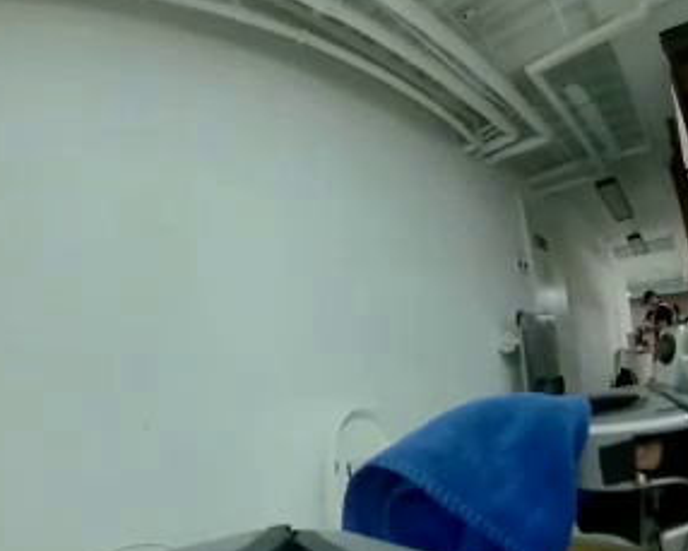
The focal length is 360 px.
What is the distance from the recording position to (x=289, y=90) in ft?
5.180

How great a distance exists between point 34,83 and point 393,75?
157.4 centimetres

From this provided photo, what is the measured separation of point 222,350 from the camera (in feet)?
3.512

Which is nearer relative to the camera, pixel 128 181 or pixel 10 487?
pixel 10 487

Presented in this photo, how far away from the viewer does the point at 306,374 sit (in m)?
1.249

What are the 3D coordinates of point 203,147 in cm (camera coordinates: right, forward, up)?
(-47.7, 121.6, 46.4)

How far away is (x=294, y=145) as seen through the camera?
150.1 centimetres

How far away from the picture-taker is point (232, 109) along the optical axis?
134.4 cm

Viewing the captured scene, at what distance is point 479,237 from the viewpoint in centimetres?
238.1

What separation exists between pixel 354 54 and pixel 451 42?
1.466 feet

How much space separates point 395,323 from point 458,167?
132.1 cm

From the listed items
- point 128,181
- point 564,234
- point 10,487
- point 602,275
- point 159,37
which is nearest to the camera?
point 10,487

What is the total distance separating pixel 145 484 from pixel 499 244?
2.538m

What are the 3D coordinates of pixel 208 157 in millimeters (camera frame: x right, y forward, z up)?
(-460, 1219, 428)

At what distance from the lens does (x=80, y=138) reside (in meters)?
0.939

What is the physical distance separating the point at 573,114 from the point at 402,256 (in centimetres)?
167.6

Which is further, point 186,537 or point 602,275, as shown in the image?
point 602,275

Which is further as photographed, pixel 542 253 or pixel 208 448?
pixel 542 253

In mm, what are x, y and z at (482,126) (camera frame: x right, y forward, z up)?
(927, 2411, 1004)

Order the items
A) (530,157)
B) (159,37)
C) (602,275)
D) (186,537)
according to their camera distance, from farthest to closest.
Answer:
(602,275), (530,157), (159,37), (186,537)

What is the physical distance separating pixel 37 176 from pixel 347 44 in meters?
1.476

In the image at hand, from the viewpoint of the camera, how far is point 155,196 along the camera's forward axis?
1.055m

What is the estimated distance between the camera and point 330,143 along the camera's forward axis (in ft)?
5.414
